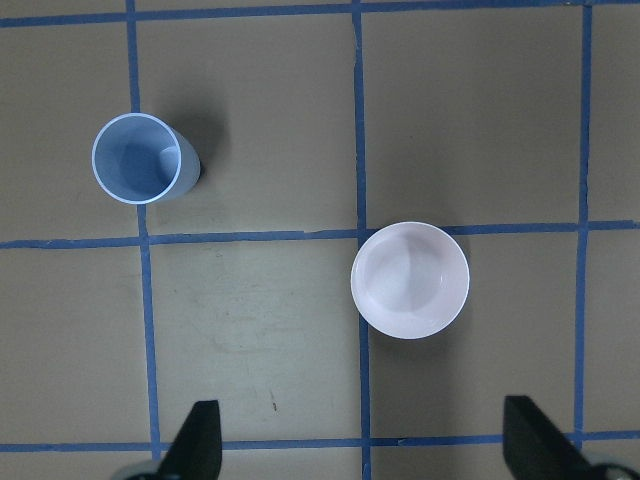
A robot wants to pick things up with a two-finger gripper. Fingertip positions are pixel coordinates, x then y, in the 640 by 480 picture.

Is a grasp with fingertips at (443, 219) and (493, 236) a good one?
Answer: No

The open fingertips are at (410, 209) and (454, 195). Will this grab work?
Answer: No

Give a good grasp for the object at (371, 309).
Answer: [[423, 288], [455, 328]]

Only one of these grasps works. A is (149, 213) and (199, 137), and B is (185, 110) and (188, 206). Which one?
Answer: A

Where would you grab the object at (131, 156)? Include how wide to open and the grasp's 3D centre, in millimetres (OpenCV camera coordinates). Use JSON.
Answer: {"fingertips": [[149, 112], [156, 207]], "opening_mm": 90, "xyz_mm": [-164, -75, 440]}

